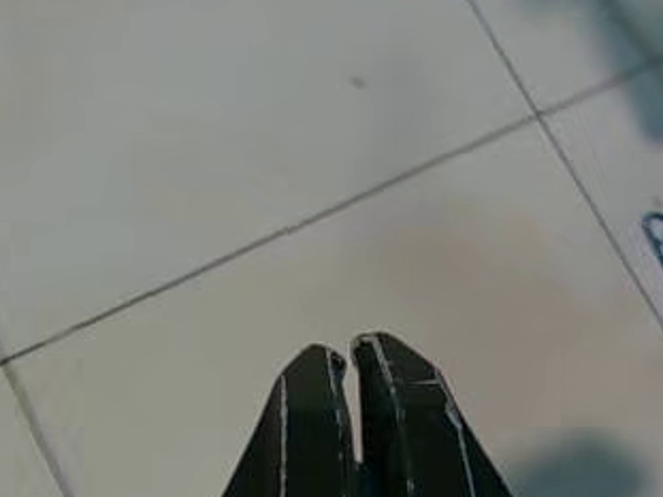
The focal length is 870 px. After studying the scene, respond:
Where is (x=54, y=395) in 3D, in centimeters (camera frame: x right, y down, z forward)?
(-22.6, 12.0, 70.2)

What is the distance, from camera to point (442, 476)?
82 mm

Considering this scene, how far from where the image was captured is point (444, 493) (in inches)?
3.17

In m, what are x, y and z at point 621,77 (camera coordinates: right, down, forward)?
(0.319, -0.188, 0.975)

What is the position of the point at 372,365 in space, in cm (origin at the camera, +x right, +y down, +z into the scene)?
(0.4, 1.3, 9.7)

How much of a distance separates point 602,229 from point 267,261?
36.5cm

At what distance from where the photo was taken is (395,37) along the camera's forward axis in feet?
2.93

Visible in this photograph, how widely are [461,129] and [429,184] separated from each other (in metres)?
0.07

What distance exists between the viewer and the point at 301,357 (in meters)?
0.11

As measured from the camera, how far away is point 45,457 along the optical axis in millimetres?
684

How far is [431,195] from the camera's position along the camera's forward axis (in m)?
0.85

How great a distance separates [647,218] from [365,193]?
0.32 m

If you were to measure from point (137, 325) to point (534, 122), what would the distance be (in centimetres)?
46.1

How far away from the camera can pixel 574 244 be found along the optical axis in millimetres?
899

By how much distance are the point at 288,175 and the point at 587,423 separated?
0.37 metres

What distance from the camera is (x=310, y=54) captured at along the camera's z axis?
33.72 inches

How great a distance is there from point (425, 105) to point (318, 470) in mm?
817

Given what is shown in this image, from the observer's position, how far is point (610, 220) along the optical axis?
0.92 meters
